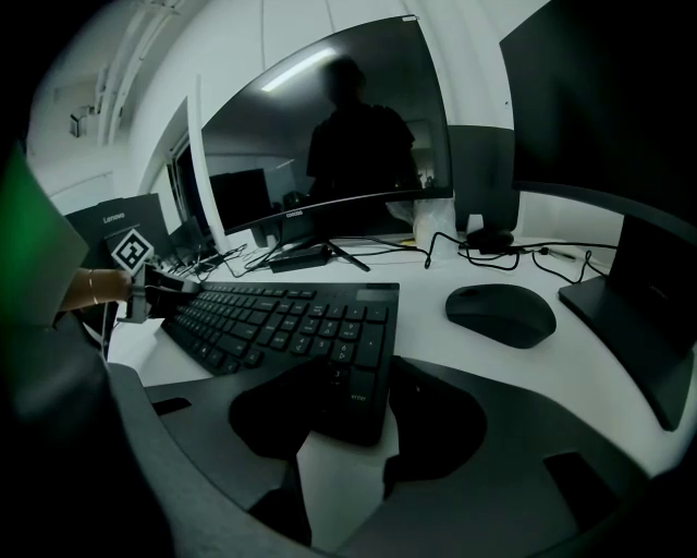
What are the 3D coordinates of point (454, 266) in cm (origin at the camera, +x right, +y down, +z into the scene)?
(15.5, -1.7, 24.1)

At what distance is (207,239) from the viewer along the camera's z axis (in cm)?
69.5

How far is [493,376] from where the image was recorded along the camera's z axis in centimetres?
8.9

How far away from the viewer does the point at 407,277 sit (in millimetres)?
237

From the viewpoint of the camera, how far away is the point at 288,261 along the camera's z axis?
33.3 centimetres

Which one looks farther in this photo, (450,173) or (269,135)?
(269,135)

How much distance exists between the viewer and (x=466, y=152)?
0.26 metres

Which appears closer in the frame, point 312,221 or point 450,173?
point 450,173

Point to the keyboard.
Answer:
[283, 315]

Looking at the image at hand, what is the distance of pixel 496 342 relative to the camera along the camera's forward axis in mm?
112

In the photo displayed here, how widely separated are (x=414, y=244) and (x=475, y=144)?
0.865ft

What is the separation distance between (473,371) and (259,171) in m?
0.49

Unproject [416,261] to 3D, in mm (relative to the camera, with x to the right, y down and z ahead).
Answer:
(104, -28, 278)

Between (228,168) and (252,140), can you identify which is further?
(228,168)

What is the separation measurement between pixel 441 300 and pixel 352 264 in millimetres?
178

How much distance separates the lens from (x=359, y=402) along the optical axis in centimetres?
8.4

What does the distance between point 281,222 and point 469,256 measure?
16.74 inches

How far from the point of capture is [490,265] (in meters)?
0.22
